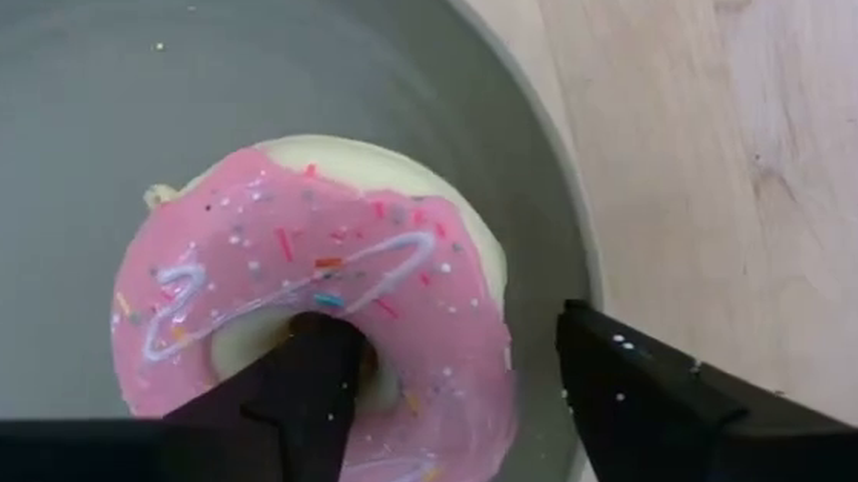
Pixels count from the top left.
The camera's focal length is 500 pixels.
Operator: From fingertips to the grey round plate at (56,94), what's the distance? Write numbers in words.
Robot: Eleven centimetres
